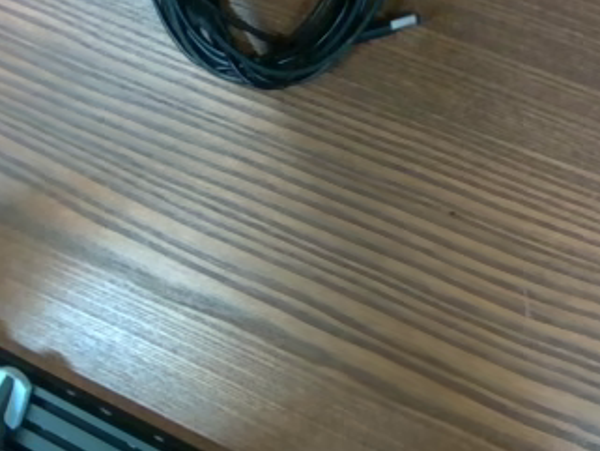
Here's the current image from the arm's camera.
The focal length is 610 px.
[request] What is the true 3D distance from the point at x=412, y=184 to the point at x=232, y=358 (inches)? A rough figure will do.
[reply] My estimate is 6 inches.
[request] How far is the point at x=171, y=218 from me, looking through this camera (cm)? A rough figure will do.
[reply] The point at x=171, y=218 sits about 35 centimetres away.
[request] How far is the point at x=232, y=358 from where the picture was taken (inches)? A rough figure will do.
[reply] Around 14 inches.
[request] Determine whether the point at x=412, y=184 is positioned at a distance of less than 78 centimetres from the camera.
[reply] Yes
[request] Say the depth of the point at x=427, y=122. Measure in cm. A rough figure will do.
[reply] About 31 centimetres from the camera.
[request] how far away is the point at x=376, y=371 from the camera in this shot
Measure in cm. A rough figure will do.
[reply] That's 33 centimetres.
